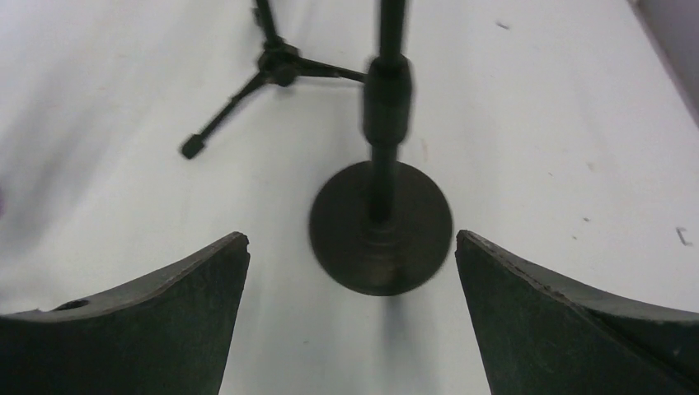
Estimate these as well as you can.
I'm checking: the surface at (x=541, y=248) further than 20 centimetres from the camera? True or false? True.
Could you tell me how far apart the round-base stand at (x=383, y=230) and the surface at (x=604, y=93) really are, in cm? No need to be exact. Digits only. 27
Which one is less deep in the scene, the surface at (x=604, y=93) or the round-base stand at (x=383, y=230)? round-base stand at (x=383, y=230)
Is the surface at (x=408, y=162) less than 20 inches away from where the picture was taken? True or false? True.
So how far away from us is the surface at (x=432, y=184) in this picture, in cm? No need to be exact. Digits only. 28
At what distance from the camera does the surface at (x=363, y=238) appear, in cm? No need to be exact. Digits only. 25
